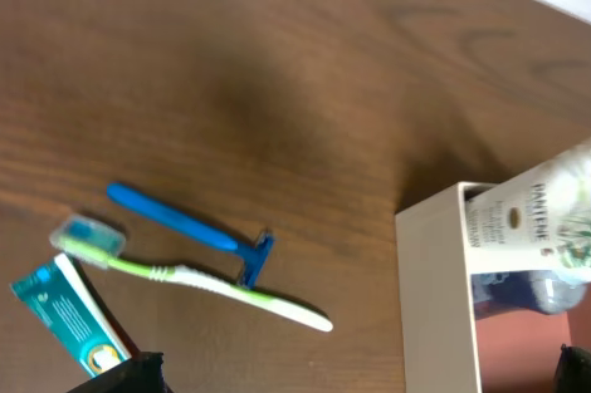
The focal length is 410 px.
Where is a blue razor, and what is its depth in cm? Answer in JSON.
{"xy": [126, 196], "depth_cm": 26.6}
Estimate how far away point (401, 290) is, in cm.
33.8
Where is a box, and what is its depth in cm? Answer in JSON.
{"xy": [514, 340], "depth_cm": 37.2}
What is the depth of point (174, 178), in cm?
29.1
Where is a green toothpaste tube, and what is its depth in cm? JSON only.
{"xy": [53, 293], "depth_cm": 24.1}
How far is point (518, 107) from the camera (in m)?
0.446
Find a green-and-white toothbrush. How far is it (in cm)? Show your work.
Location: (181, 275)
Endpoints: (53, 240), (329, 320)
Apparent size = sqrt((329 - 53)^2 + (320 - 240)^2) = 287 px
True size: about 18.5 cm
Depth = focal length * true size / apparent size = 410 * 18.5 / 287 = 26.4 cm
